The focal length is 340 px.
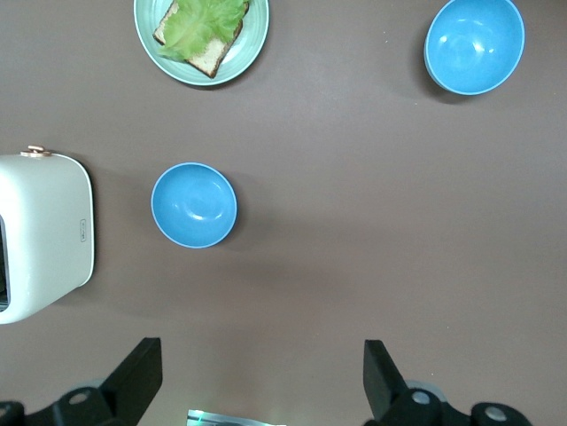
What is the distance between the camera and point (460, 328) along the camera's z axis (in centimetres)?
62.2

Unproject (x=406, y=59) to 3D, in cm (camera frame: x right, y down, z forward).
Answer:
(18.5, -24.3, 52.5)

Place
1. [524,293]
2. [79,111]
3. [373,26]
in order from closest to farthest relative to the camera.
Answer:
1. [373,26]
2. [79,111]
3. [524,293]

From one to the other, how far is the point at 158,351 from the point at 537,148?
0.63 m

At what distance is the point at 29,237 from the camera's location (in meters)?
0.44

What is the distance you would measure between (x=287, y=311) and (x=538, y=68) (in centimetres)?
56.4

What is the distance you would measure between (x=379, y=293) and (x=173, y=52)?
52.0 cm

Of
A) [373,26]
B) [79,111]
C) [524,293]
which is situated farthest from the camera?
[524,293]

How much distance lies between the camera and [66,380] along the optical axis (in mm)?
674

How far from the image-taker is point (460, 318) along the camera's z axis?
2.023 ft

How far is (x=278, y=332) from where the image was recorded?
2.083ft

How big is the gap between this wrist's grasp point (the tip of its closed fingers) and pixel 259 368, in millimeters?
541

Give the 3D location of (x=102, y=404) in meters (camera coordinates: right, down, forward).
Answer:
(-0.056, 0.057, 0.103)

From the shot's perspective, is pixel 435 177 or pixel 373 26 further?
pixel 435 177

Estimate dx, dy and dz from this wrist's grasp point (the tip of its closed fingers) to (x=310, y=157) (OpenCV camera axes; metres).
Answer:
(0.050, -0.159, 0.399)

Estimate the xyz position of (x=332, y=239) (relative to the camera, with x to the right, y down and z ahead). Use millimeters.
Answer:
(80, 38, 592)

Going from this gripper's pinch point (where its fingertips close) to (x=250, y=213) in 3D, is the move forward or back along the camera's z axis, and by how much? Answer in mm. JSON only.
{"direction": "forward", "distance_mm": 423}

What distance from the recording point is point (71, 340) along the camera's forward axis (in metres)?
0.65

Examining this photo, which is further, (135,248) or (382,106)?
(135,248)

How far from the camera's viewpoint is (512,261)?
1.937 feet

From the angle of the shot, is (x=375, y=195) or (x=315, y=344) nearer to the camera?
(x=375, y=195)

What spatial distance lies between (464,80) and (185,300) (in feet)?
1.93

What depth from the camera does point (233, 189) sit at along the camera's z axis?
529mm

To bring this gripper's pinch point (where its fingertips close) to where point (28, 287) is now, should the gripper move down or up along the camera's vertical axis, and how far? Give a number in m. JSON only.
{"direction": "down", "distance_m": 0.032}

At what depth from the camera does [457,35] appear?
19.95 inches

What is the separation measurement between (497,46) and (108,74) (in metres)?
0.60

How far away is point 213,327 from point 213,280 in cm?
9.4
